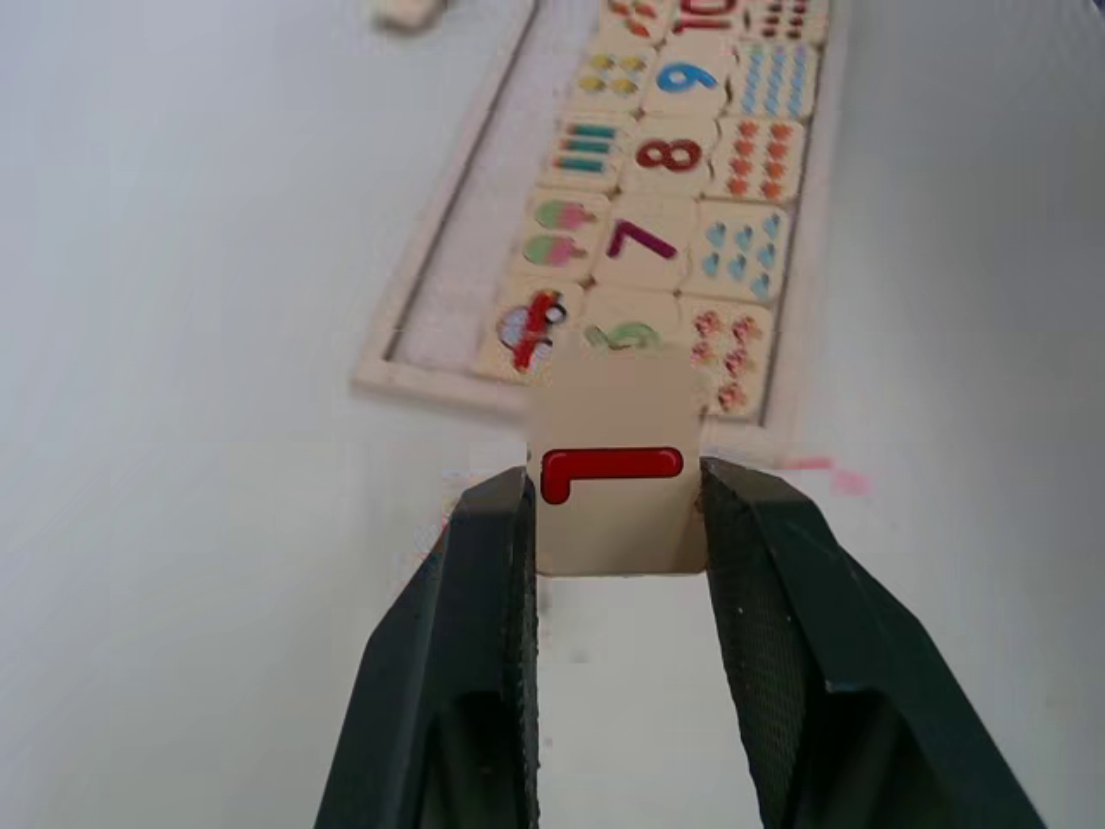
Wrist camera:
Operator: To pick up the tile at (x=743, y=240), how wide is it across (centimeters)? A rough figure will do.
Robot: 3 centimetres
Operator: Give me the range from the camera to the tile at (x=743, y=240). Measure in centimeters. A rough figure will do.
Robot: 20 centimetres
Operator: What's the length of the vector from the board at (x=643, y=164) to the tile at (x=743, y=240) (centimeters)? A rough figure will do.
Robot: 4 centimetres
